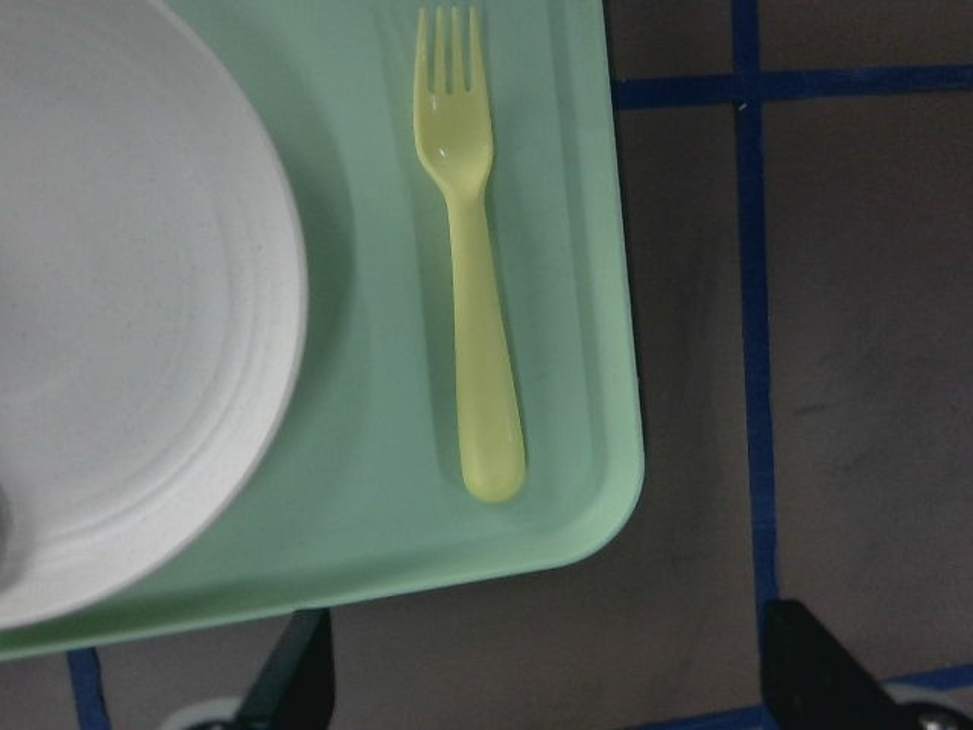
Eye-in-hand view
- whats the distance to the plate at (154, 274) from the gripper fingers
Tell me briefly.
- Distance is 15.6 cm.
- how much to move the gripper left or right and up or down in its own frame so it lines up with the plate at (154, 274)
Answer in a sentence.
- The gripper should go 11.7 cm to the left and 8.0 cm up.
